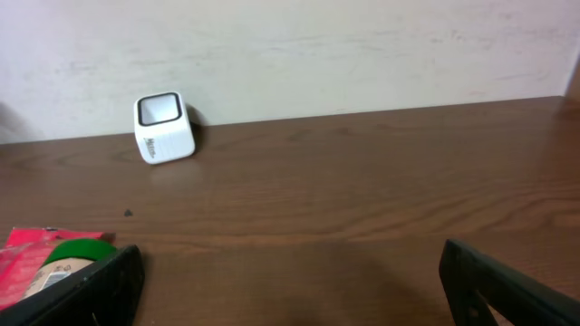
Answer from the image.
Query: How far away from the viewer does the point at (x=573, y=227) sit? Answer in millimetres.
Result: 295 millimetres
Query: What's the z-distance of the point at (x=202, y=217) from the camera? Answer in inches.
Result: 14.4 inches
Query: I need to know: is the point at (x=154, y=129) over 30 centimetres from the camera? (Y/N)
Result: Y
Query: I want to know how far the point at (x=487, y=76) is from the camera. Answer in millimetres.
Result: 559 millimetres
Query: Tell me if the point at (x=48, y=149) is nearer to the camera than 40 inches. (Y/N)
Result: Y
